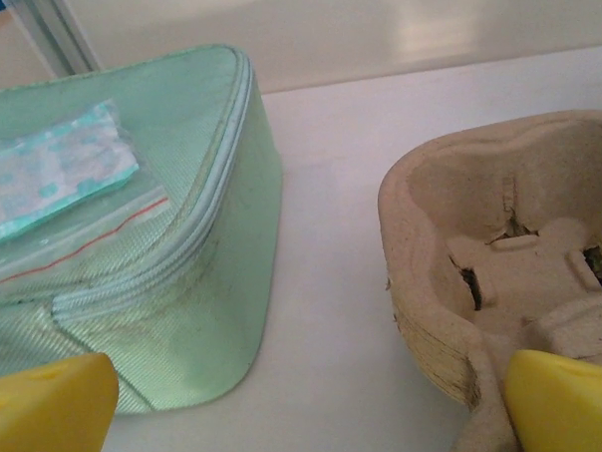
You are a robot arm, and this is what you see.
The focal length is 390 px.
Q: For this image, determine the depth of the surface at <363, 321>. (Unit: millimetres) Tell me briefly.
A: Maybe 202 millimeters.
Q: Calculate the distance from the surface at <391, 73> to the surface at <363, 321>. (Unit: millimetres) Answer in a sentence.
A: I'd say 335 millimeters.
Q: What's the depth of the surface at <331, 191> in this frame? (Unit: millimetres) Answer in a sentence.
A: The surface at <331, 191> sits about 285 millimeters away.
